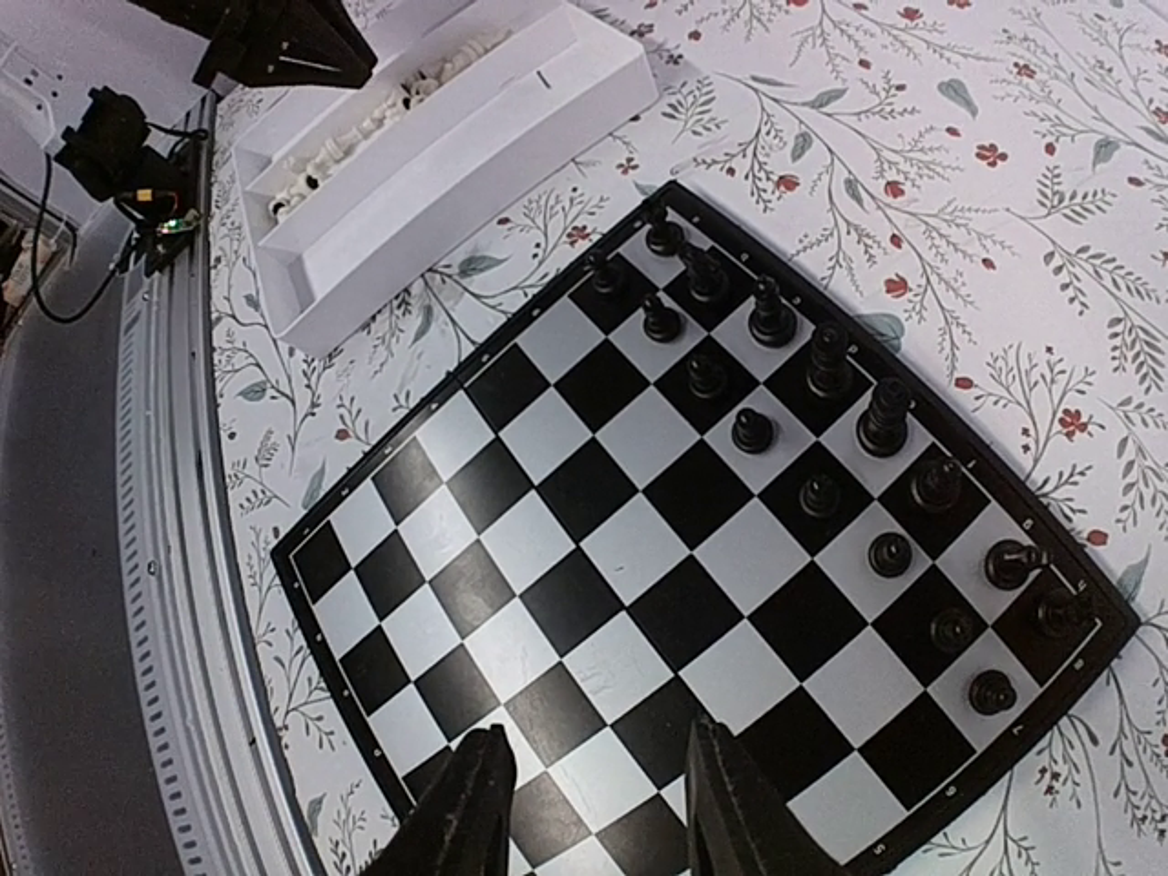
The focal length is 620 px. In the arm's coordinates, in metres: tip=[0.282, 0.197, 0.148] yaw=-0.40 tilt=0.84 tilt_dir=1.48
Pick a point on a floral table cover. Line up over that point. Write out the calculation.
Floral table cover: at (955, 159)
Spot straight below the gripper: (710, 694)
Error right in the image ≈ 0.146 m
Error up in the image ≈ 0.227 m
Image right, in the arm's axes = (cos(yaw), sin(yaw)) = (cos(-0.40), sin(-0.40)) = (0.921, -0.389)
Image up, in the arm's axes = (-sin(yaw), cos(yaw)) = (0.389, 0.921)
Move = error right · image right + error up · image up = 0.146 · (0.921, -0.389) + 0.227 · (0.389, 0.921) = (0.223, 0.152) m
Target = tip + move = (0.282, 0.197) + (0.223, 0.152) = (0.505, 0.349) m
Length of the move = √(0.223² + 0.152²) = 0.270 m
Lined up to begin with (within 0.02 m)? 0.270 ≥ 0.02, so no
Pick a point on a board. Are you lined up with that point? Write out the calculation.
Board: at (557, 561)
Spot straight below the gripper: (710, 694)
Error right in the image ≈ -0.058 m
Error up in the image ≈ 0.053 m
Image right, in the arm's axes = (cos(yaw), sin(yaw)) = (cos(-0.40), sin(-0.40)) = (0.921, -0.389)
Image up, in the arm's axes = (-sin(yaw), cos(yaw)) = (0.389, 0.921)
Move = error right · image right + error up · image up = -0.058 · (0.921, -0.389) + 0.053 · (0.389, 0.921) = (-0.033, 0.071) m
Target = tip + move = (0.282, 0.197) + (-0.033, 0.071) = (0.249, 0.268) m
Length of the move = √((-0.033)² + 0.071²) = 0.078 m
Lined up (within 0.02 m)? 0.078 ≥ 0.02, so no
